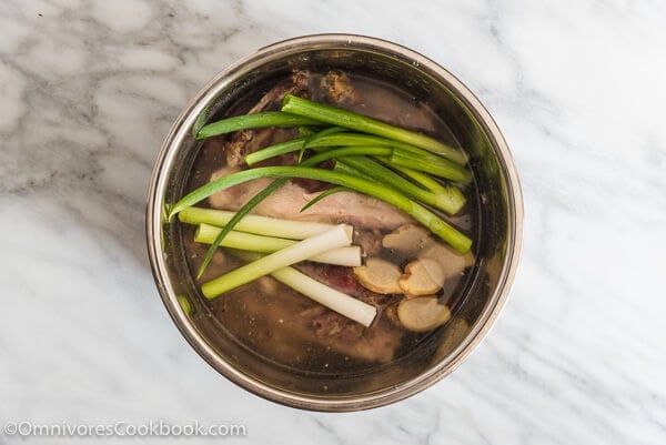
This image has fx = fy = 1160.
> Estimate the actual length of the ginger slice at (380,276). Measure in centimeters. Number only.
3.1
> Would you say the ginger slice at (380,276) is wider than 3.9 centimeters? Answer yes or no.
no
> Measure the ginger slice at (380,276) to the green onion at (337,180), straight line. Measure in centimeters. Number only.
6.7
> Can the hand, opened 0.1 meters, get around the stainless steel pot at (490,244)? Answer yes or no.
no
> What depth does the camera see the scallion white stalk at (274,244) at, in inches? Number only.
27.8
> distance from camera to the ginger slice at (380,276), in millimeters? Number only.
711
